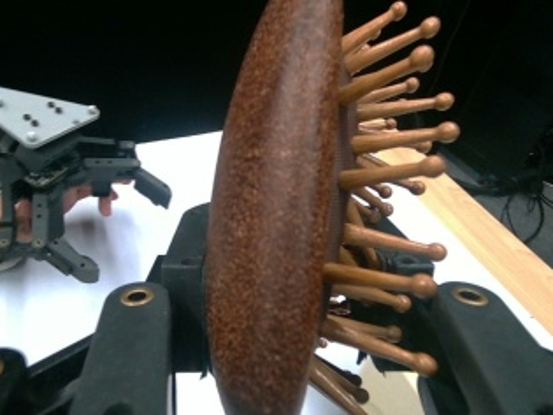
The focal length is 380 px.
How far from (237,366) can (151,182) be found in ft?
1.00

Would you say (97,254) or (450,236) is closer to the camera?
(97,254)

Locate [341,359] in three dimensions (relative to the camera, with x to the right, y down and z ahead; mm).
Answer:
(57, 135, 345)

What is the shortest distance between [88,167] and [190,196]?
16.4 centimetres

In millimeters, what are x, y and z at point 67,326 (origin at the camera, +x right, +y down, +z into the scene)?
(-191, 108, 333)

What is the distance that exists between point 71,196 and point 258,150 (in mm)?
367

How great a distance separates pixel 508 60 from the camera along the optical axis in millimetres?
1352

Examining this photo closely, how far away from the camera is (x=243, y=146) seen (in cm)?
6.0

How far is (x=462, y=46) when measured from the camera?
1.32 m

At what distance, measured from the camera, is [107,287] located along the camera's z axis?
1.202 feet

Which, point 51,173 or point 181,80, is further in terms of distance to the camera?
point 181,80

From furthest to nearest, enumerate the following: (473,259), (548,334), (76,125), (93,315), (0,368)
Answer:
(473,259), (548,334), (93,315), (76,125), (0,368)

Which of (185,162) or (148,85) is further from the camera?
(148,85)

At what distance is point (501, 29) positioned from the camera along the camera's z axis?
1.32 m

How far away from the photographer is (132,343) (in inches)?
2.28

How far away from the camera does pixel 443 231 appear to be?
477 millimetres

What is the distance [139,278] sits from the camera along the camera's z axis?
1.238 feet

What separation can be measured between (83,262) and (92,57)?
67.8 centimetres

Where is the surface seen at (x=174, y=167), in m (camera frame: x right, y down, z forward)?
(-0.137, -0.053, 0.502)

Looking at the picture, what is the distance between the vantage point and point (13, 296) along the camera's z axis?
1.134 ft

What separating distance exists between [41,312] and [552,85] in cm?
155.3

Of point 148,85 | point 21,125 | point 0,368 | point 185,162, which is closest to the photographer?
point 0,368

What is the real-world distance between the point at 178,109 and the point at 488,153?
1.23m
